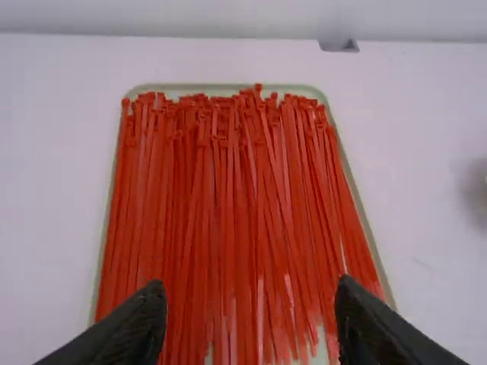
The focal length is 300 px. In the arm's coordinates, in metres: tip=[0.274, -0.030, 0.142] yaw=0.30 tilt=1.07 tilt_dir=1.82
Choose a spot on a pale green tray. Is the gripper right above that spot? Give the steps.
Pale green tray: at (347, 167)
Where the gripper would land: (233, 352)
Error right in the picture ≈ 0.127 m
Error up in the picture ≈ 0.189 m
Picture right, in the arm's axes = (cos(yaw), sin(yaw)) = (cos(0.30), sin(0.30)) = (0.955, 0.296)
Picture up, in the arm's axes = (-sin(yaw), cos(yaw)) = (-0.296, 0.955)
Move = error right × picture right + error up × picture up = 0.127 × (0.955, 0.296) + 0.189 × (-0.296, 0.955) = (0.065, 0.218) m
Target = tip + move = (0.274, -0.030) + (0.065, 0.218) = (0.339, 0.188) m
Distance to move = √(0.065² + 0.218²) = 0.227 m
Lined up (within 0.02 m)? 0.227 ≥ 0.02, so no
